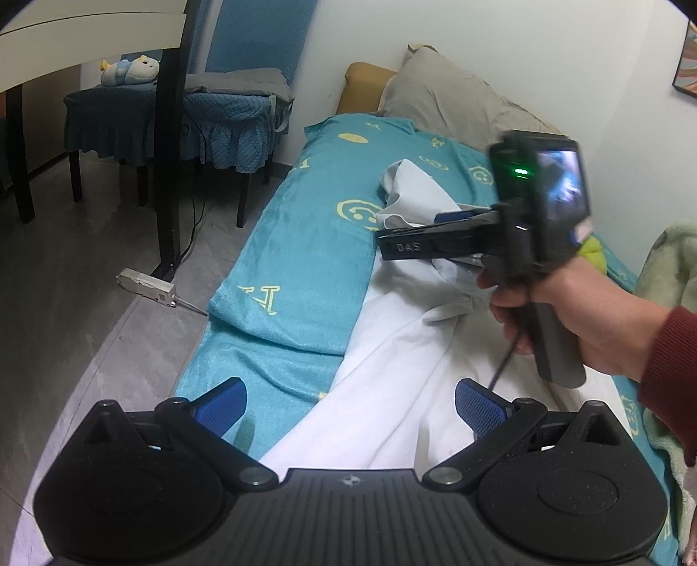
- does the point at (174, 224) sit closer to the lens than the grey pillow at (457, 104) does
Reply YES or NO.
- YES.
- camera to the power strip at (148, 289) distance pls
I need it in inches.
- Depth: 27.4 in.
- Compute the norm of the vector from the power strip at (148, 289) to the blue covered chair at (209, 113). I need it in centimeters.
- I'd say 50.3 cm.
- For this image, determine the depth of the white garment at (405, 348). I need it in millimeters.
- The white garment at (405, 348) sits about 257 mm away.
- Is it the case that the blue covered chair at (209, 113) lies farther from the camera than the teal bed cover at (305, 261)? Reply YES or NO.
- YES.
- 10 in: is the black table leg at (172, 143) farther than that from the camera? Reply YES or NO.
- YES.
